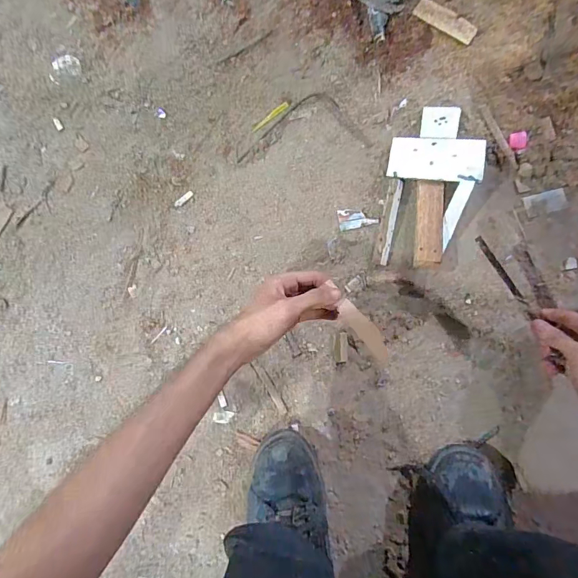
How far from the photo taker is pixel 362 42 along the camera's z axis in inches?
23.07

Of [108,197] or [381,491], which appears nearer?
[381,491]

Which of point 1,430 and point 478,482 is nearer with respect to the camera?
point 478,482

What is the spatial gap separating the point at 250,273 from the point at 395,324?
219 millimetres

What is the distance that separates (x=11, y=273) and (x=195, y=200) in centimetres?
30.5

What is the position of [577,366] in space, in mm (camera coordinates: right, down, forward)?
(322, 86, 432)

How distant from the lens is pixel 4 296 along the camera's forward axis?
59.3 cm

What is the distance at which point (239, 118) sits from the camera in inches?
23.40

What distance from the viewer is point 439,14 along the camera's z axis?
0.58 metres

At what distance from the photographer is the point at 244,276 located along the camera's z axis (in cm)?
56.8

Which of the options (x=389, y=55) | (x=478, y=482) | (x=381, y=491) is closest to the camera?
(x=478, y=482)

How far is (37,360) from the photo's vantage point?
575mm

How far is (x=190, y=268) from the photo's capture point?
0.58 m

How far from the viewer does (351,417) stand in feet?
1.75

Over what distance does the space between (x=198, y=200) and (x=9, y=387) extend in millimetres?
396

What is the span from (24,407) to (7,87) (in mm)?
512

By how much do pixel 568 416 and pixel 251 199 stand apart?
0.52 metres

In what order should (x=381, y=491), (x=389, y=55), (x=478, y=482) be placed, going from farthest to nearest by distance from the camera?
(x=389, y=55) > (x=381, y=491) > (x=478, y=482)

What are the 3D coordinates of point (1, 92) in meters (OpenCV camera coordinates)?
(-0.469, -0.320, 0.632)

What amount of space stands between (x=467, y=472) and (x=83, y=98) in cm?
76.8

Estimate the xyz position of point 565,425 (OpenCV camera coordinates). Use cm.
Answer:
(35.8, 17.7, 50.2)

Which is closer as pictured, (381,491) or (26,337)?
(381,491)

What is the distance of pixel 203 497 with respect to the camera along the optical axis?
1.773 ft
